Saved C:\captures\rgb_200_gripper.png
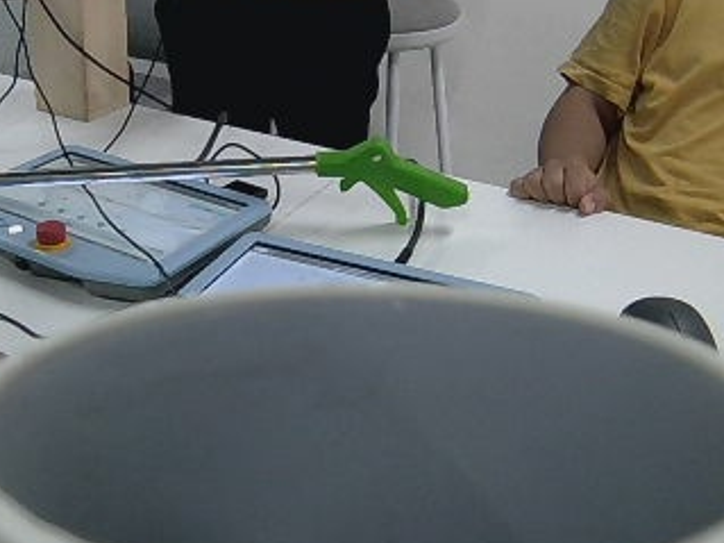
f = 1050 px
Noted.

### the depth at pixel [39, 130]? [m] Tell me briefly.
Around 1.34 m.

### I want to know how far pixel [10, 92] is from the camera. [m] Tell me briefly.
Close to 1.47 m.

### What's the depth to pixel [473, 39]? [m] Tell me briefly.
Roughly 2.47 m.

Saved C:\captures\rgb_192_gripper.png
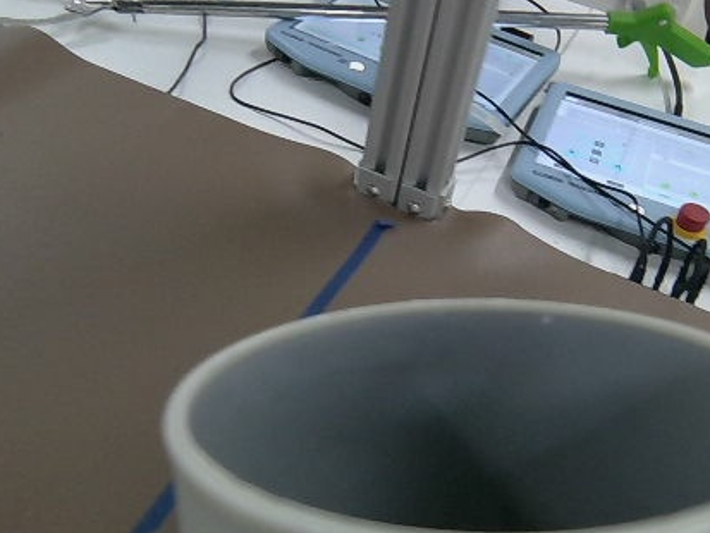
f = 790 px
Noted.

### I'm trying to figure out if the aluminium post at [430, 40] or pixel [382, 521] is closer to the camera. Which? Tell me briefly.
Pixel [382, 521] is closer.

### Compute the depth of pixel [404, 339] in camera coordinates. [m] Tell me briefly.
0.17 m or so.

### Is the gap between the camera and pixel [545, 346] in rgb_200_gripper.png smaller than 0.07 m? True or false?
false

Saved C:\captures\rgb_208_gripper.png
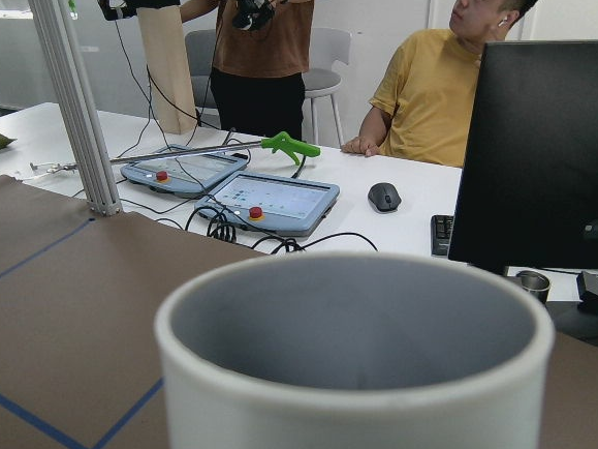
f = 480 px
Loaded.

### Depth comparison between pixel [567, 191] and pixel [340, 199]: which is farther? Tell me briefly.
Pixel [340, 199], by depth.

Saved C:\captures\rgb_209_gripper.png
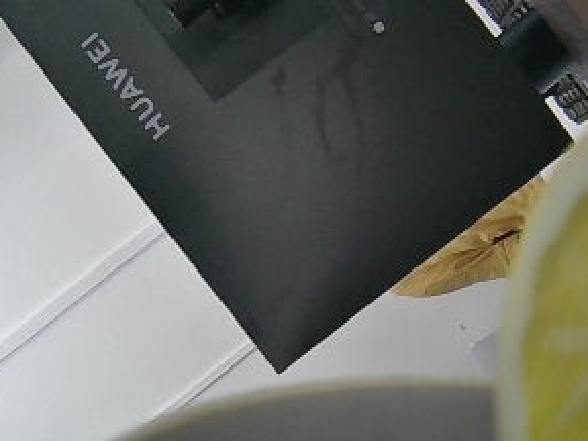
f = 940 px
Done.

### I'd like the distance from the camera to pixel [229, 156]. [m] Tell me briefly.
Roughly 0.79 m from the viewpoint.

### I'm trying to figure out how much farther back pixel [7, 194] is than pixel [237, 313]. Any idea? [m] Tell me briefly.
1.79 m farther.

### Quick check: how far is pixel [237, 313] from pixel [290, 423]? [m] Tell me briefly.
About 0.65 m, straight-line.

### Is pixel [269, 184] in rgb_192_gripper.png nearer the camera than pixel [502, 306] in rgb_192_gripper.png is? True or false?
false

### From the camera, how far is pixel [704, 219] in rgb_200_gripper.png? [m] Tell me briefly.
Roughly 1.30 m.

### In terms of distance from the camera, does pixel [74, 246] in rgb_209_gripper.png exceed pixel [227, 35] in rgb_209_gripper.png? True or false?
true

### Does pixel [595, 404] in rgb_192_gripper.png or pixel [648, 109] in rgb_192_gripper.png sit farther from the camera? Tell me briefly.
I think pixel [648, 109] in rgb_192_gripper.png.

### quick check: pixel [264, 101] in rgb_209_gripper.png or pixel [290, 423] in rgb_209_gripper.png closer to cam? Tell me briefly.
Pixel [290, 423] in rgb_209_gripper.png is closer to the camera.

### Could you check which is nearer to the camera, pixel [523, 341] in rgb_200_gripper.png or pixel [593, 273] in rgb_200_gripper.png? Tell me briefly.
Pixel [523, 341] in rgb_200_gripper.png is closer.

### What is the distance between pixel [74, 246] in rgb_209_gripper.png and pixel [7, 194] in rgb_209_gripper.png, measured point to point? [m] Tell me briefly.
About 0.22 m, straight-line.

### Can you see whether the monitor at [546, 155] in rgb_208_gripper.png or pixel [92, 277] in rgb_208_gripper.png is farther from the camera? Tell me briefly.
Pixel [92, 277] in rgb_208_gripper.png is the farther one.

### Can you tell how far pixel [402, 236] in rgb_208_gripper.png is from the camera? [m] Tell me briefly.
Roughly 1.03 m from the viewpoint.

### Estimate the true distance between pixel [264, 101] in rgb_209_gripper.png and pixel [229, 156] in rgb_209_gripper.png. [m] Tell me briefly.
Approximately 0.05 m.

